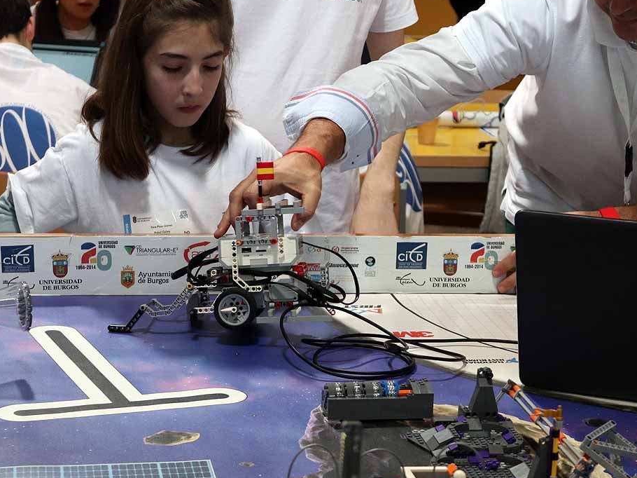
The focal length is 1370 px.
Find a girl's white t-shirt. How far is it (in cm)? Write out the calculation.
Location: (134, 200)
Endpoints: (12, 197), (280, 155)
Apparent span = sqrt((280 - 12)^2 + (197 - 155)^2) = 271 px
True span: about 46.8 cm
Depth = focal length * true span / apparent span = 1370 * 46.8 / 271 = 236.6 cm
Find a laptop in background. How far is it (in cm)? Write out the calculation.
Location: (71, 57)
Endpoints: (31, 45), (99, 64)
Apparent span = sqrt((99 - 31)^2 + (64 - 45)^2) = 71 px
True span: about 19.1 cm
Depth = focal length * true span / apparent span = 1370 * 19.1 / 71 = 368.5 cm
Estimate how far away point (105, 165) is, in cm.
235.0
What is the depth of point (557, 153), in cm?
227.2
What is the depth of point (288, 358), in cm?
194.7
